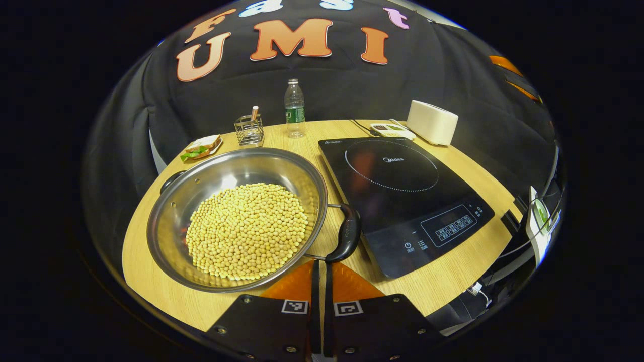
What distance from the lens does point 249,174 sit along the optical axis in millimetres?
289

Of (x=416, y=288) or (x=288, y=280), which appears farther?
(x=416, y=288)

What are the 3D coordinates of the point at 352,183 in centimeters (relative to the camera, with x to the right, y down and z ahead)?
(4.7, -0.2, 23.9)

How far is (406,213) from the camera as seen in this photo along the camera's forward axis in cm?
18.7

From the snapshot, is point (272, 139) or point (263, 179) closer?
point (263, 179)

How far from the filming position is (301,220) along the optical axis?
0.217 m

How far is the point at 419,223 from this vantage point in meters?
0.173

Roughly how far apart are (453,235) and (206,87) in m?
0.995

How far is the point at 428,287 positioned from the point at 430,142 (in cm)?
53.2

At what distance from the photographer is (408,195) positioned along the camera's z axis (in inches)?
8.41

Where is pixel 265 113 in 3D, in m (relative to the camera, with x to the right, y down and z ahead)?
(-0.270, -0.390, 0.674)

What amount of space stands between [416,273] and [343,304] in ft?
0.507

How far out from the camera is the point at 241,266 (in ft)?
0.508

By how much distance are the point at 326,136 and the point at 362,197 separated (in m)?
0.384

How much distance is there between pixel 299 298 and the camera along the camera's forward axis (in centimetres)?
7.4

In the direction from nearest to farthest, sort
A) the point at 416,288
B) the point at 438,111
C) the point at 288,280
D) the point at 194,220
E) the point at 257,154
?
1. the point at 288,280
2. the point at 416,288
3. the point at 194,220
4. the point at 257,154
5. the point at 438,111

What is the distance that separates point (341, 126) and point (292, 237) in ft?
1.820

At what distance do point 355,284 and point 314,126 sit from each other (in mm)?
629

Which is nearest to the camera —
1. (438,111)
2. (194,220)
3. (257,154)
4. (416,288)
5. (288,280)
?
(288,280)

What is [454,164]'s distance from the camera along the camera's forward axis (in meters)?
0.371

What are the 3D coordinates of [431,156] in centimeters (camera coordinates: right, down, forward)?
(25.7, -7.4, 30.5)

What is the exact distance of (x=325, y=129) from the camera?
57.8 cm

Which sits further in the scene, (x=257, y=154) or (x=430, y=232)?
(x=257, y=154)
